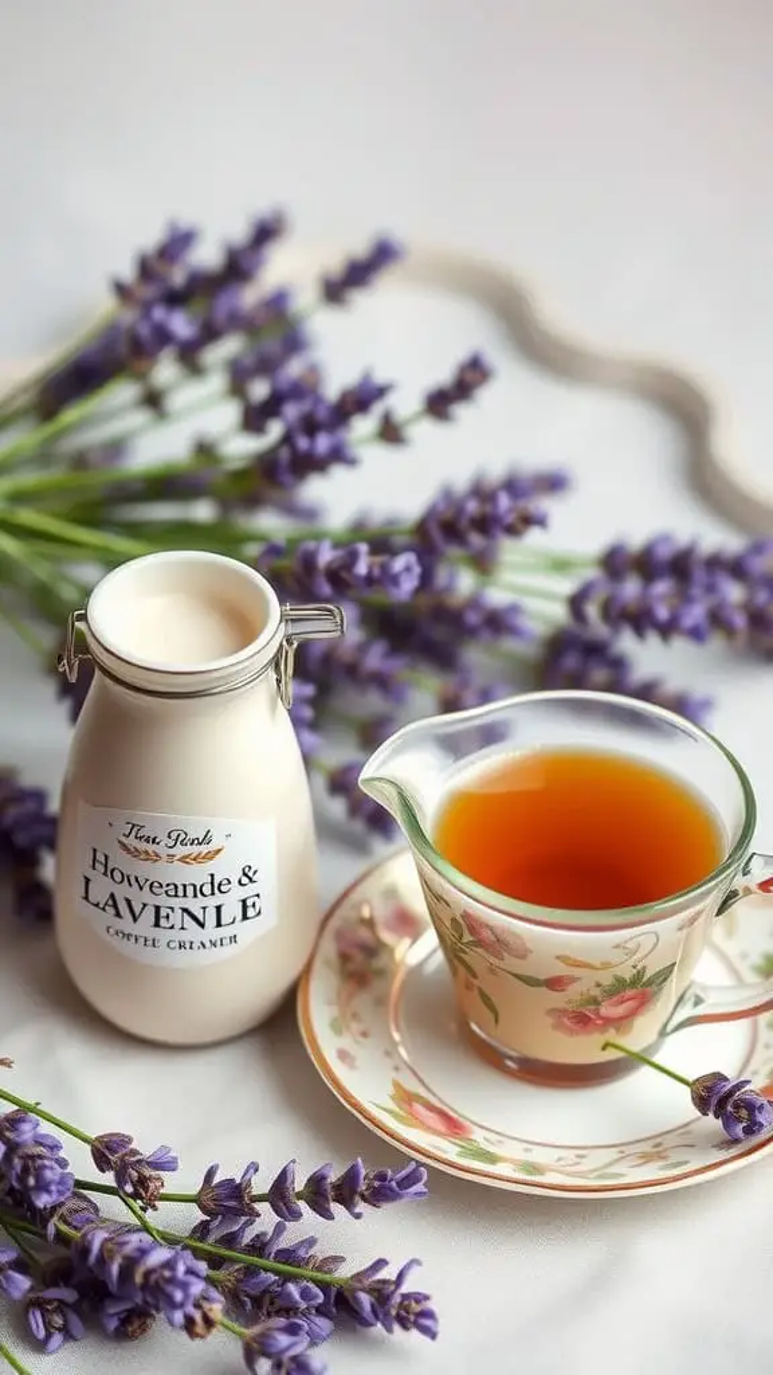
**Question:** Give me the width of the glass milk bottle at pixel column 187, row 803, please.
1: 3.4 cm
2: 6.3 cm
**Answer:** 2

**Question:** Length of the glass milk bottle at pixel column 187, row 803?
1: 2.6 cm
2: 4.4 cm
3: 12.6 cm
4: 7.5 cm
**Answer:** 3

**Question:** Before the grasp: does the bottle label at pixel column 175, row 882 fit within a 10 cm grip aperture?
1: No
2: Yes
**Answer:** 2

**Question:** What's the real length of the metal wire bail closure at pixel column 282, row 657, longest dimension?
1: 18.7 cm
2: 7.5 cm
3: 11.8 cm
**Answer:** 2

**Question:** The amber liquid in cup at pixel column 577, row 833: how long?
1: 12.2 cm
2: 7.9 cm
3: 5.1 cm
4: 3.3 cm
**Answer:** 2

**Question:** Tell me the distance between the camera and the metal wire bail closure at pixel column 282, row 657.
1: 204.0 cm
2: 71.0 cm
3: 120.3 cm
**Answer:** 2

